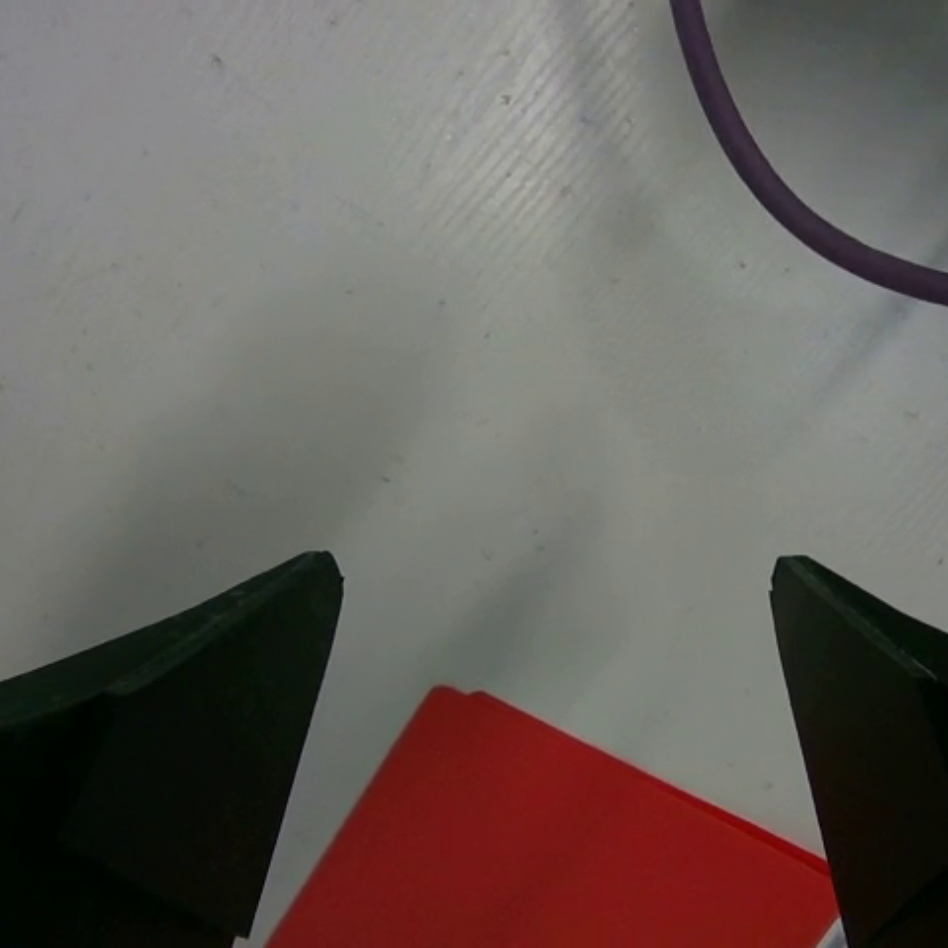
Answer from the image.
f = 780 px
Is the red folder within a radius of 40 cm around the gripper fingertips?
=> yes
